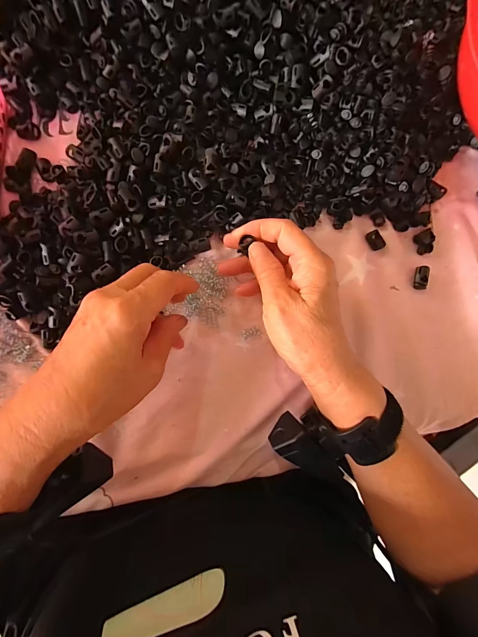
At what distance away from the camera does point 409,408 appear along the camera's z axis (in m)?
0.300

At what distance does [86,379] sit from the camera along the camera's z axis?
0.593ft

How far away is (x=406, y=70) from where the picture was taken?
279 millimetres

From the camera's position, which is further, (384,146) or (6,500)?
(384,146)

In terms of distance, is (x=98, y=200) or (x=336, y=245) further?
(x=336, y=245)

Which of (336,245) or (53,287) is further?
(336,245)

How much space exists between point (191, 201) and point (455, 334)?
28.5 cm

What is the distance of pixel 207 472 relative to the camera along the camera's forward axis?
281mm

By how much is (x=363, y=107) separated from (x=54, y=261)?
0.310 meters

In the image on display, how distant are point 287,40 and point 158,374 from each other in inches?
12.48

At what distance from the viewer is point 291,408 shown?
28.9 centimetres

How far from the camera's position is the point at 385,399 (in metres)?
0.232

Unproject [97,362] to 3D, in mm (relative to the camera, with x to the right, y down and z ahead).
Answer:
(-84, 26, 183)

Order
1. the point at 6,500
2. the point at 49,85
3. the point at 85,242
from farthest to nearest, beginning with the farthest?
the point at 49,85, the point at 85,242, the point at 6,500

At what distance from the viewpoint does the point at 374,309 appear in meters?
0.300

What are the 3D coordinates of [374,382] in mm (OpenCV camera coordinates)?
(101, 48, 231)

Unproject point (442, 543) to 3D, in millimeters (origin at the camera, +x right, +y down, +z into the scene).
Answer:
(152, 169, 232)

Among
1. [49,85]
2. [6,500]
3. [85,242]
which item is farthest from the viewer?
[49,85]

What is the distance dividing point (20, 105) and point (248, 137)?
0.706ft

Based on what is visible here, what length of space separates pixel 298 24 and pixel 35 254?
0.309 metres

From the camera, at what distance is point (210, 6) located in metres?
0.271

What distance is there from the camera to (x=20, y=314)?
273 millimetres

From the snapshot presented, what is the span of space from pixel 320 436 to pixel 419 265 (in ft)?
0.651
